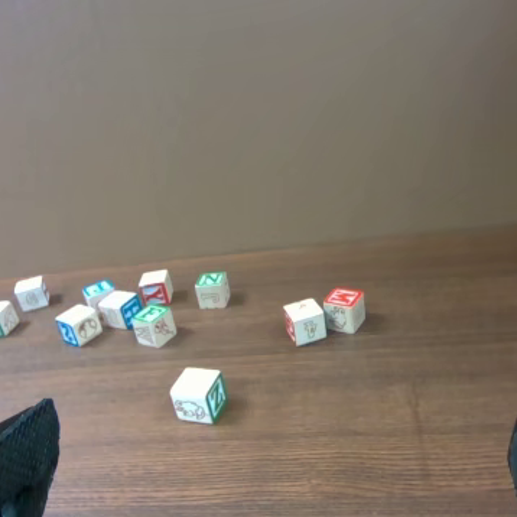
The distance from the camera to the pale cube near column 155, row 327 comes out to 17.8 inches.
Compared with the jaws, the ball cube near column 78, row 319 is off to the left.
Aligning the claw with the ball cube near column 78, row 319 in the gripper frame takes 8.4 inches left and 7.2 inches down.
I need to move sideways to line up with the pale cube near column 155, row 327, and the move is 5.0 inches left.
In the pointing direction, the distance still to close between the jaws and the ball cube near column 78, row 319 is 13.2 inches.
